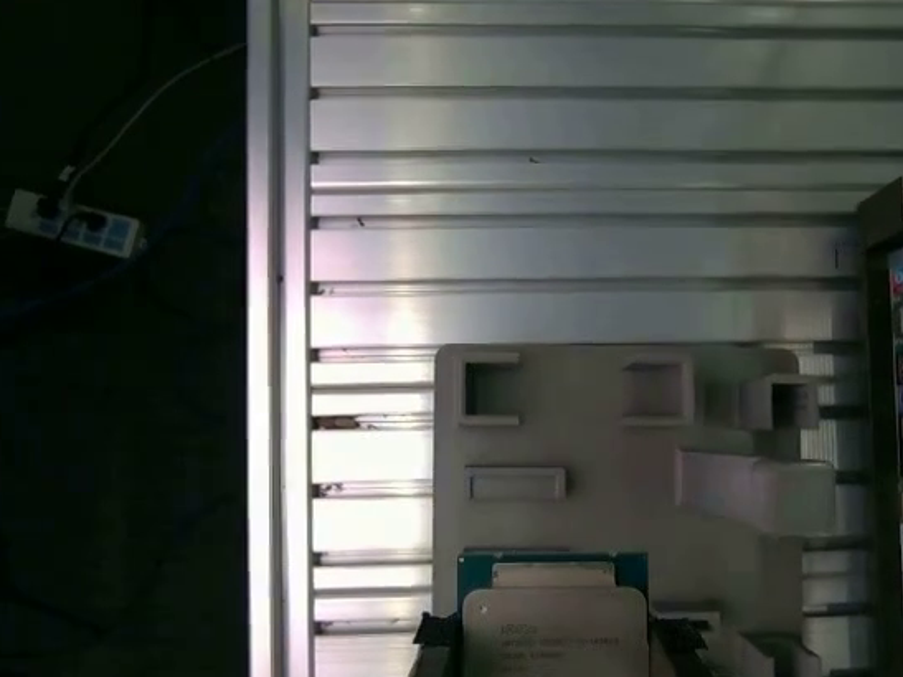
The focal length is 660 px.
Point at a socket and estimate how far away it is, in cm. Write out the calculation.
Pixel: (118, 238)
Endpoints: (10, 207), (140, 241)
Apparent size = √((140 − 10)² + (241 − 207)²) = 134 px
True size ≈ 23.6 cm
Distance = focal length × true size / apparent size = 660 × 23.6 / 134 = 116.2 cm
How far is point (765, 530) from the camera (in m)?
0.249
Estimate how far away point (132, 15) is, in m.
1.212
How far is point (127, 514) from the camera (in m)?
1.164
